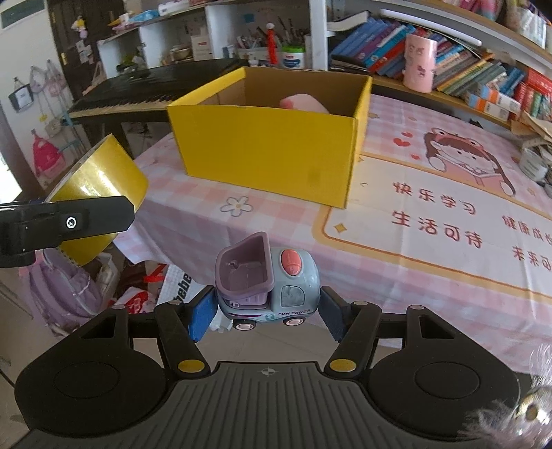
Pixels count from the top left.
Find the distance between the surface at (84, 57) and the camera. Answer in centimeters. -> 126.0 centimeters
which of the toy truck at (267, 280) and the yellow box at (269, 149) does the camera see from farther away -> the yellow box
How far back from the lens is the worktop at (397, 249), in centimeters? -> 25.3 centimeters
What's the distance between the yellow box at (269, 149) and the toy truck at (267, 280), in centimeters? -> 20.2 centimeters
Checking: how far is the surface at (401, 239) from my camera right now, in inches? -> 10.3 inches
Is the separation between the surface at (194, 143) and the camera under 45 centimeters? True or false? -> true
